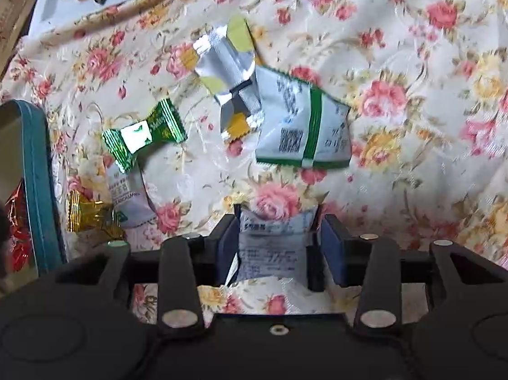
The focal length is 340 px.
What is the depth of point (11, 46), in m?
0.30
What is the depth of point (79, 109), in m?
0.26
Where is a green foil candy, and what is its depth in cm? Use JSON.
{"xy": [163, 126], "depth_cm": 22.9}
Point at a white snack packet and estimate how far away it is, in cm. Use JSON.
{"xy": [304, 130], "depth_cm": 17.6}
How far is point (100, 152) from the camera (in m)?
0.25
